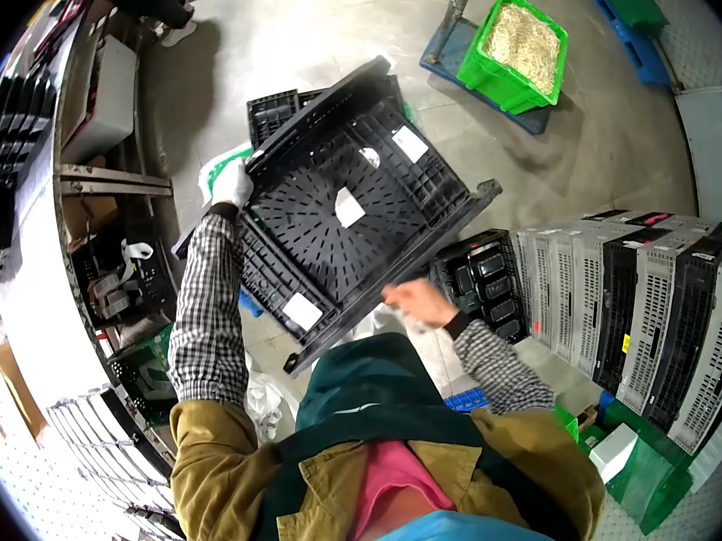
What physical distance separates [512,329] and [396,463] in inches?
53.76

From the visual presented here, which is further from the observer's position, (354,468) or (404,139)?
(404,139)

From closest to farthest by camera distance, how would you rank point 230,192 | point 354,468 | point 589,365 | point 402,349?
point 354,468 < point 230,192 < point 402,349 < point 589,365

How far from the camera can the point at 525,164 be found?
1305 millimetres

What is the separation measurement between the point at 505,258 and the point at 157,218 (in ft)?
5.435

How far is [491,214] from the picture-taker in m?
1.341

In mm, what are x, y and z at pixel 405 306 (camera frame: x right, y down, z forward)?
(77, 62, 476)

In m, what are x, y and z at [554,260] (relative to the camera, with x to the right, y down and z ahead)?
(0.840, -0.046, 1.004)

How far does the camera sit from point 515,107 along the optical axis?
0.965m

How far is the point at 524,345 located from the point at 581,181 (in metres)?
1.163

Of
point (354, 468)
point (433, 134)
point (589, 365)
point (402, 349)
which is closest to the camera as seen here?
point (354, 468)

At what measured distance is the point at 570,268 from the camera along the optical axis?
90.8 centimetres

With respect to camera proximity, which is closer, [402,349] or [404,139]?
[404,139]

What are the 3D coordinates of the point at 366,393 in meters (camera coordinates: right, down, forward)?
(0.009, 0.247, 0.522)

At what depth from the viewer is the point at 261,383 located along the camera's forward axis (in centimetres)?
136.5

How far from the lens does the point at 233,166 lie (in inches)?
17.14

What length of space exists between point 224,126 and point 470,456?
1.413 meters

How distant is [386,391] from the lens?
543mm

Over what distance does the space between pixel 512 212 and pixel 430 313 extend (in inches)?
47.28

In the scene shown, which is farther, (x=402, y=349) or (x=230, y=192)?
(x=402, y=349)

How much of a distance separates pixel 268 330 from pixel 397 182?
40.70 inches

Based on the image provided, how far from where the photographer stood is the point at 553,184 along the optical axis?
129.9 centimetres

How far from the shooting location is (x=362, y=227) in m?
0.654
